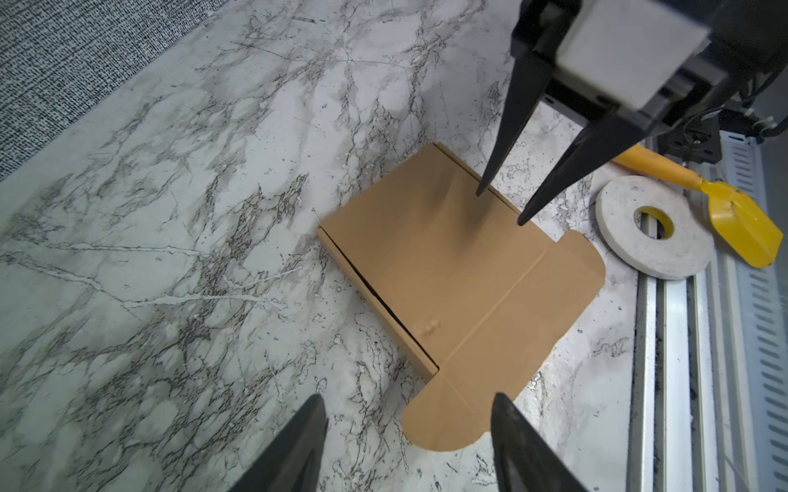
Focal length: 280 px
[request] Suppose a grasp at the current spot misses the white tape roll. Seen from the camera, which side of the white tape roll did the empty grasp land on, left or right?
[reply] left
[request] Is nudging the white tape roll to the right in the camera frame the way to close the gap between it and the gripper?
[reply] no
